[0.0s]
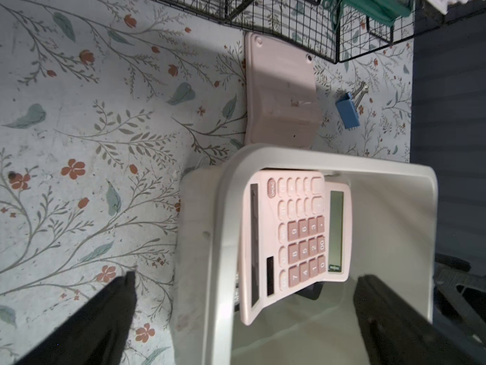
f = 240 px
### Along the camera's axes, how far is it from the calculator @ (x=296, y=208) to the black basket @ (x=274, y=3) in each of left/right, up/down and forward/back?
left 0.6 cm, up 24.1 cm, forward 11.1 cm

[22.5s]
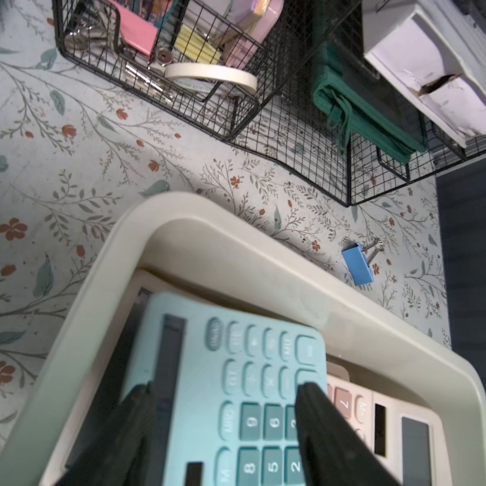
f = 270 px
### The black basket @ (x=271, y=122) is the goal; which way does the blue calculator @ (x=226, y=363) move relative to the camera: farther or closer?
farther

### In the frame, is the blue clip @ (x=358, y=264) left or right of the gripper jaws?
right

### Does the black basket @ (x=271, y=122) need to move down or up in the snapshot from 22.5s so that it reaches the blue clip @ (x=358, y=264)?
down

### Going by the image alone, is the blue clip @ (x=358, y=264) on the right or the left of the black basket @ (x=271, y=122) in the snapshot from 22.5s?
right

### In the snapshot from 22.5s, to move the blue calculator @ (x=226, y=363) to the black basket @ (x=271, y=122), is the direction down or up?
up

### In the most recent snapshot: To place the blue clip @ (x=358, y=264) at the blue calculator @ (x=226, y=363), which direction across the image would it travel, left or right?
left

